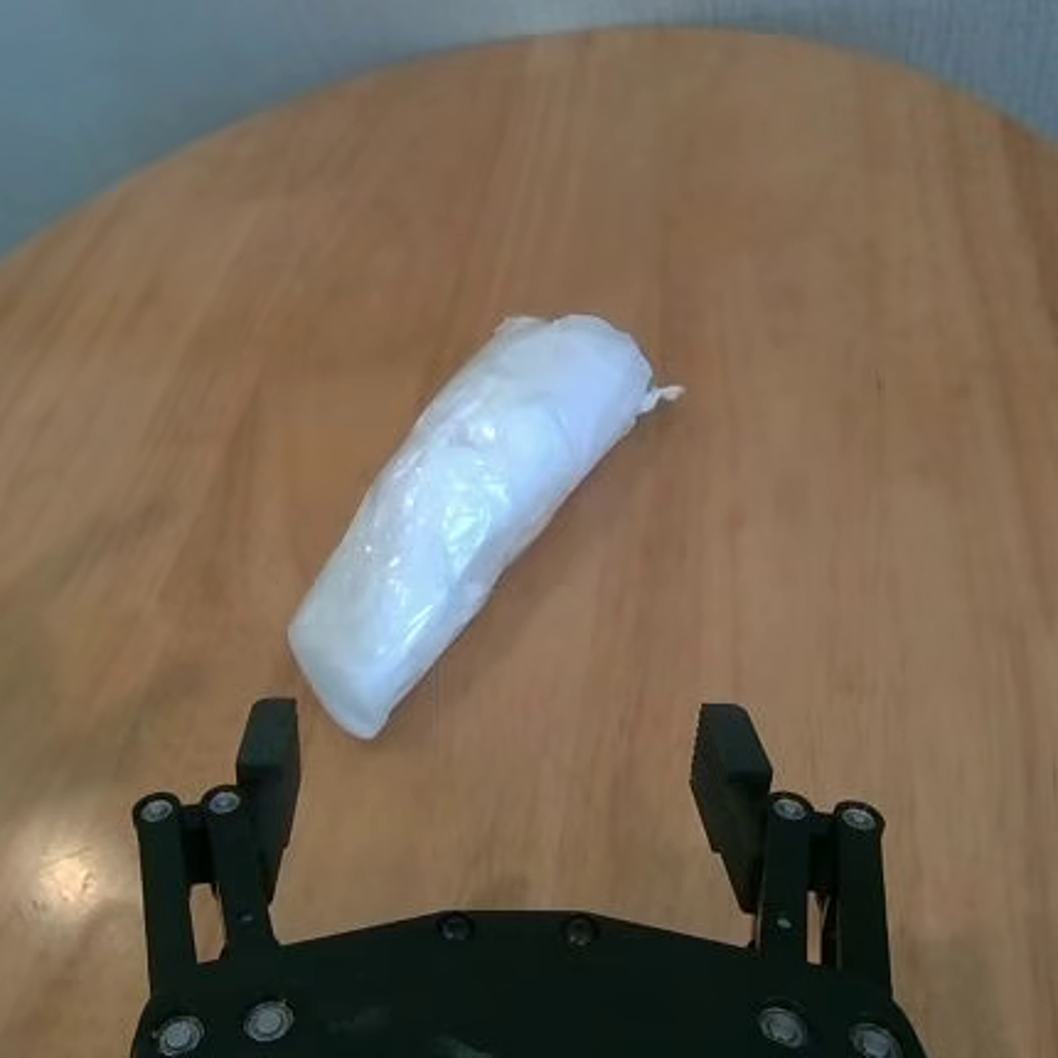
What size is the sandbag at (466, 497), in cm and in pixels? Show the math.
Real size ≈ 13.4 cm
Edge pixels: (308, 675), (617, 328)
Size in the image = √((617 - 308)² + (675 - 328)²) = 465 px
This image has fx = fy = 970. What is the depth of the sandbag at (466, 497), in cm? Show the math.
Distance from the camera = focal length · real size / size in the image = 970 · 13.4 / 465 = 28.0 cm
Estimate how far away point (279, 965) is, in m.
0.104
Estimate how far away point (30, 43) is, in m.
0.694
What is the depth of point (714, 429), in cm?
29.2
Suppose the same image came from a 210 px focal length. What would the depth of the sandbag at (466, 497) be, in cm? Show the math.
Distance from the camera = focal length · real size / size in the image = 210 · 13.4 / 465 = 6.1 cm
